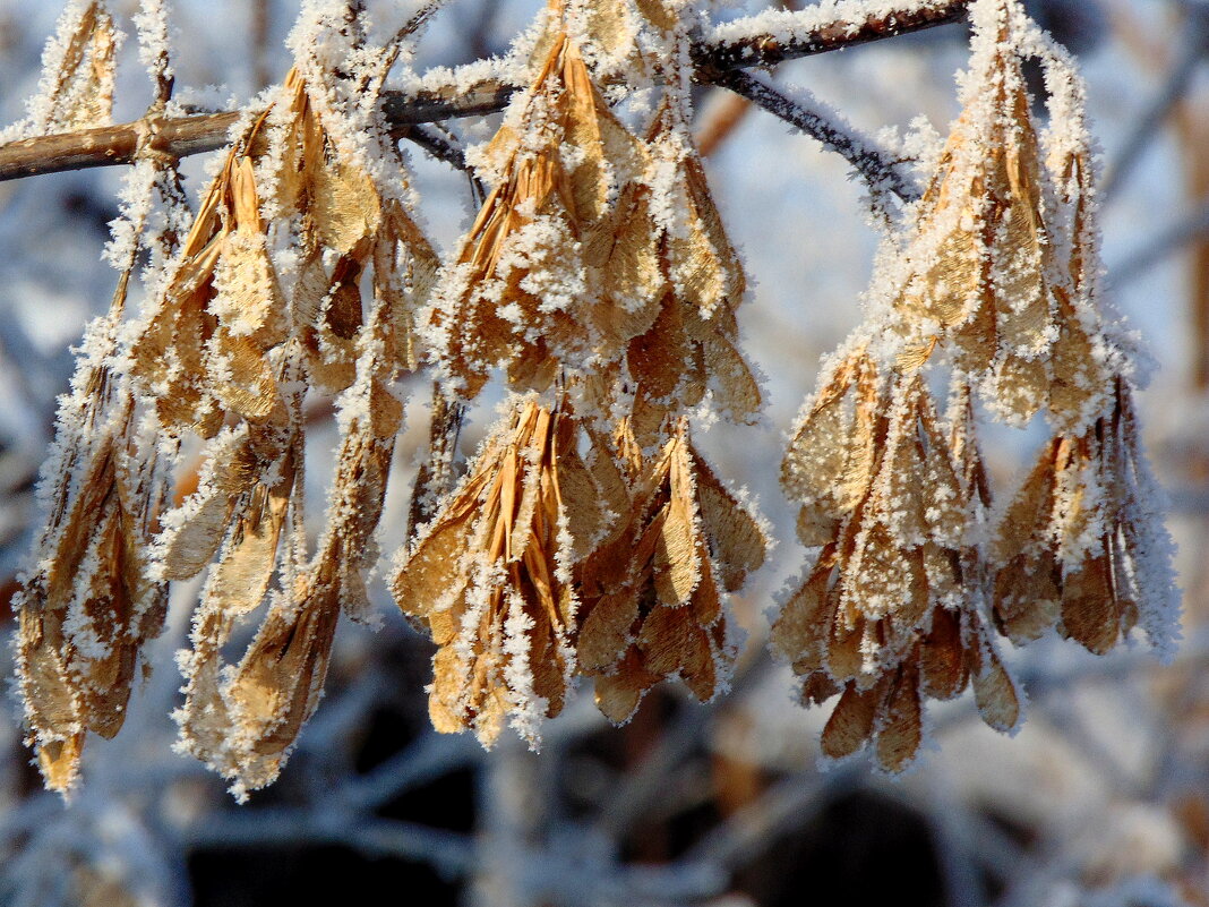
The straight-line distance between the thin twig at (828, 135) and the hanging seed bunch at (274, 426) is 4.3 inches.
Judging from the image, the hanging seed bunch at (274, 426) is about 5.0 inches long.
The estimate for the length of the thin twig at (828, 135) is 1.6 inches.
